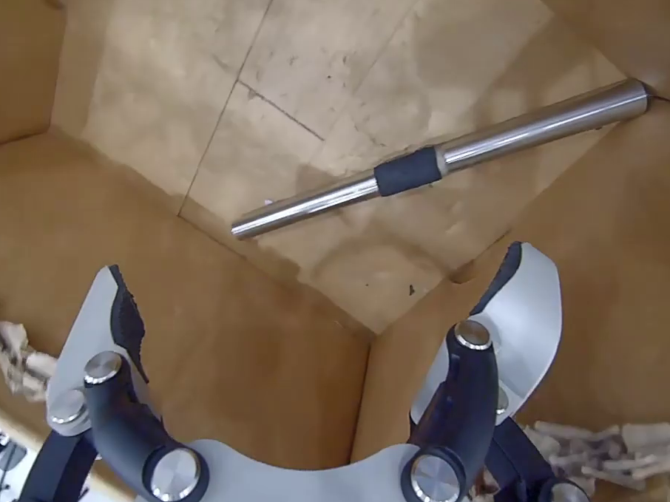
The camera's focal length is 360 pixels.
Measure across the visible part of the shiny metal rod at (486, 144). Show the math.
Real span ≈ 22.7 cm
Edge pixels: (231, 227), (646, 93)
Apparent span = √((646 - 231)² + (227 - 93)²) = 436 px
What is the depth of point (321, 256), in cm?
24.1
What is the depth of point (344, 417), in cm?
21.4
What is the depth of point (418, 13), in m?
0.16
